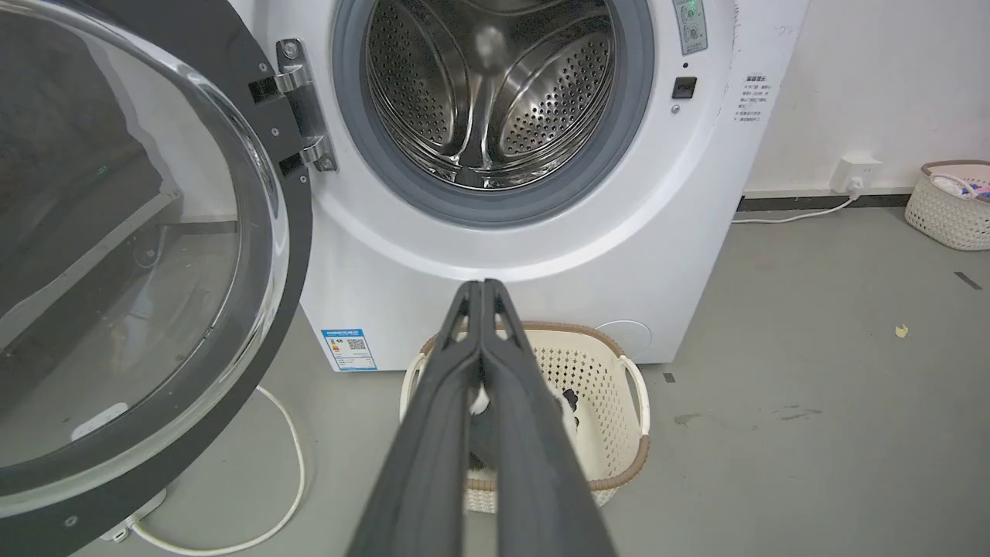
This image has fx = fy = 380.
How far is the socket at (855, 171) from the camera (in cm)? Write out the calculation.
Physical span ~ 11.8 cm
Endpoints: (844, 193), (866, 153)
Span in pixels = sqrt((866 - 844)**2 + (193 - 153)**2) = 46 px
Distance = focal length * physical span / span in pixels = 380 * 11.8 / 46 = 97.5 cm
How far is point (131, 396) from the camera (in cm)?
30.1
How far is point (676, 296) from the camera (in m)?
0.555
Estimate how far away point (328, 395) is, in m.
0.676
